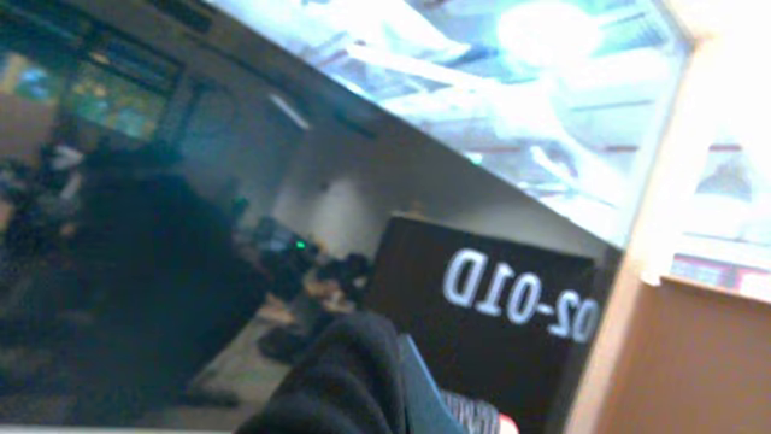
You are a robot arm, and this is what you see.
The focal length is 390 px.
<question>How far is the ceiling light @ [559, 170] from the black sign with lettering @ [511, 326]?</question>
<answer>283 millimeters.</answer>
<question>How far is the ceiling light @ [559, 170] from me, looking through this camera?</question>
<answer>679 millimeters.</answer>
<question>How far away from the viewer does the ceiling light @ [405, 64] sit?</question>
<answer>507 millimeters.</answer>
